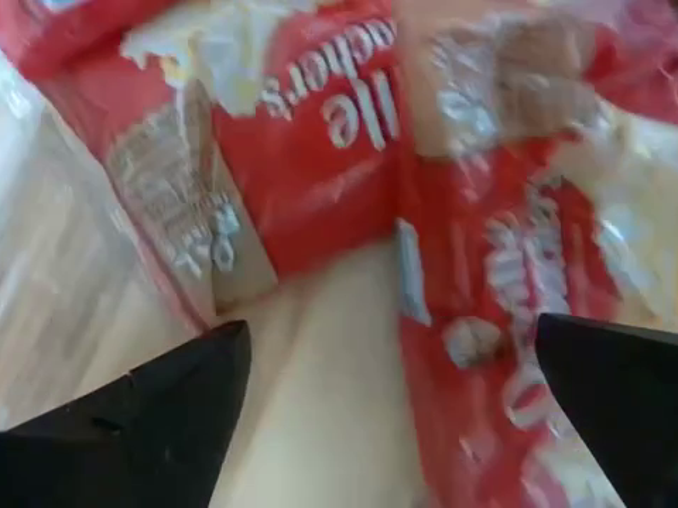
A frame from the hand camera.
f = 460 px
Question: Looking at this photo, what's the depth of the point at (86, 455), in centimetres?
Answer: 5.5 centimetres from the camera.

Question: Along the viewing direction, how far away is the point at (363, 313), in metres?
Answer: Roughly 0.140 metres.

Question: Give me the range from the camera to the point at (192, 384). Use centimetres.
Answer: I'd estimate 7.9 centimetres.

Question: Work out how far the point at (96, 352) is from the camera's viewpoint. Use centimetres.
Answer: 12.7 centimetres from the camera.

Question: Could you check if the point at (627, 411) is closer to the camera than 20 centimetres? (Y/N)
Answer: Y.

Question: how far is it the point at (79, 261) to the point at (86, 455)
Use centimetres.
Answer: Estimated: 8.3 centimetres.

